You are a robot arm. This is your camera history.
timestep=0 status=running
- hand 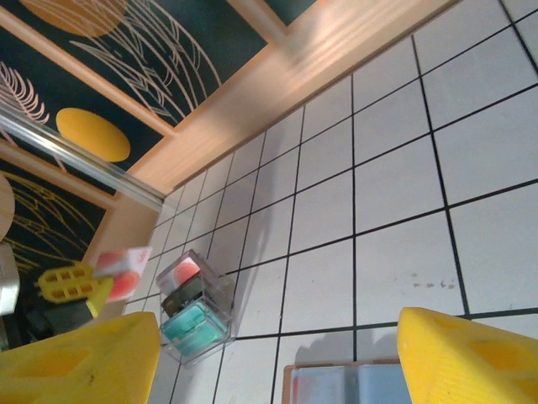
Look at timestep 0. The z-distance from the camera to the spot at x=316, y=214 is 43.1 centimetres.
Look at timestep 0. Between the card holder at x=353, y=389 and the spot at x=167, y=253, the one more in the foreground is the card holder at x=353, y=389.
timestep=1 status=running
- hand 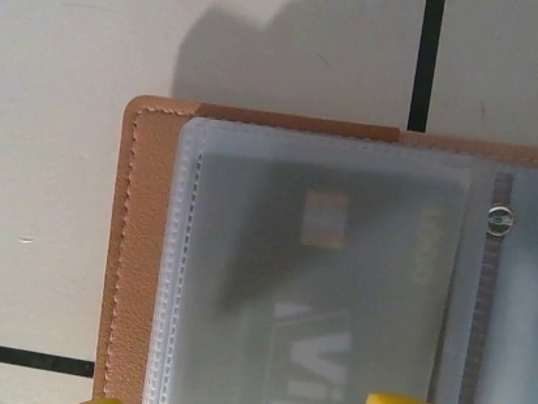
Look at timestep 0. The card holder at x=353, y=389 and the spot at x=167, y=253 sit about 53.3 centimetres from each other.
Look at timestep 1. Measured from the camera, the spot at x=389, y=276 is 10.7 centimetres away.
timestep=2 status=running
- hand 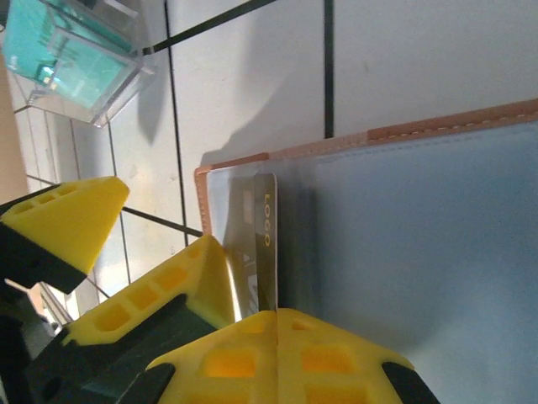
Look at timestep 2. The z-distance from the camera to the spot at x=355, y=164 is 9.9 centimetres.
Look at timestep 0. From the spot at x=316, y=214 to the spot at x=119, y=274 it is 24.1 centimetres.
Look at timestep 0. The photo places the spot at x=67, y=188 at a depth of 83.1 centimetres.
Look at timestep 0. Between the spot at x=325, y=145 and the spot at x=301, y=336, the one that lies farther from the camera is the spot at x=325, y=145.
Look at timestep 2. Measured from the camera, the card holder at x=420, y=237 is 8.9 centimetres away.
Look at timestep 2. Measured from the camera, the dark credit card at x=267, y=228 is 11.1 centimetres away.
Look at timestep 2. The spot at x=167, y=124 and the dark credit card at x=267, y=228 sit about 10.7 centimetres from each other.
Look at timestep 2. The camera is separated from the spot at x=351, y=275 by 10.7 centimetres.
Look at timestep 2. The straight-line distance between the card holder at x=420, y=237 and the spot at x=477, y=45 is 4.8 centimetres.
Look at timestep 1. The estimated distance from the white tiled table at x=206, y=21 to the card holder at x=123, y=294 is 6.4 centimetres.
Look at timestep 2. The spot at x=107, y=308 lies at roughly 11.2 centimetres from the camera.
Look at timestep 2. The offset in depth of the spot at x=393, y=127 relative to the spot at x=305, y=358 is 2.3 centimetres.
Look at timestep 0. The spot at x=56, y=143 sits 82.0 centimetres from the camera.
